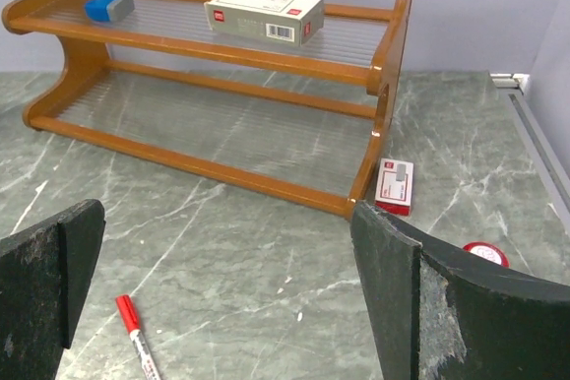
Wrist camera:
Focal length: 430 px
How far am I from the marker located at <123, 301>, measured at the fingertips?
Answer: 0.301 metres
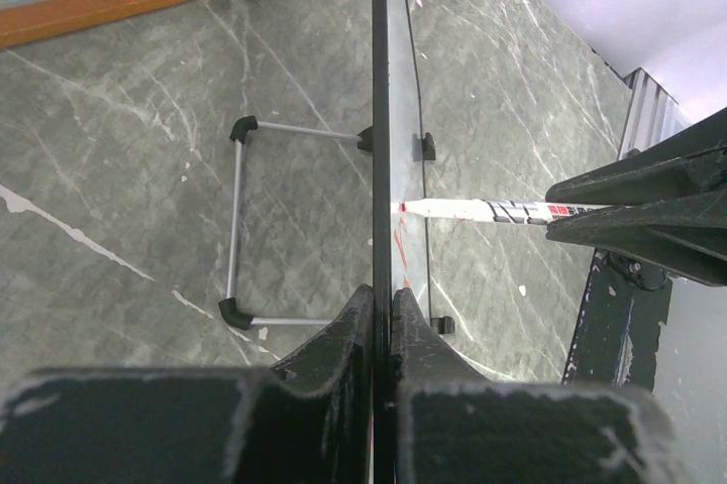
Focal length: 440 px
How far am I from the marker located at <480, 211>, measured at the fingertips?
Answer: 0.059 metres
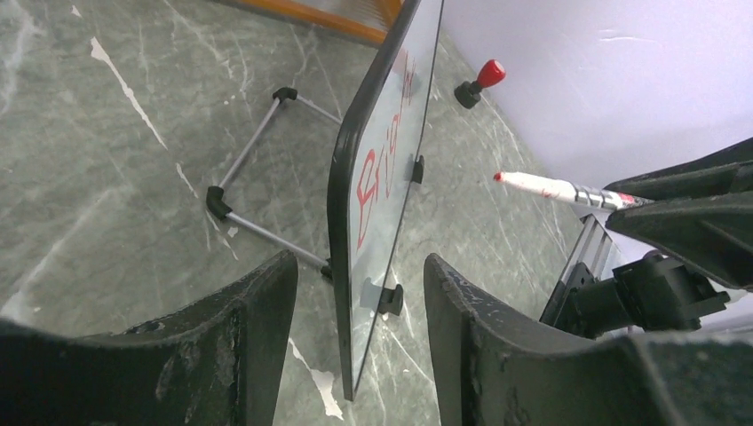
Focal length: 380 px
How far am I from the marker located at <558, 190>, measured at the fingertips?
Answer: 0.097 metres
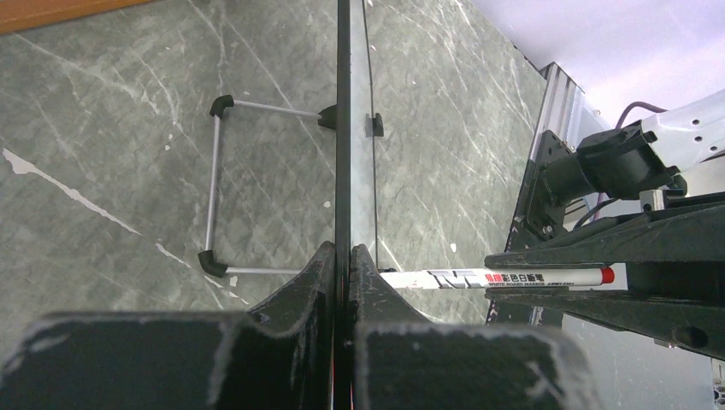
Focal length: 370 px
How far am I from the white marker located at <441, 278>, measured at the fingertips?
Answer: 0.062 metres
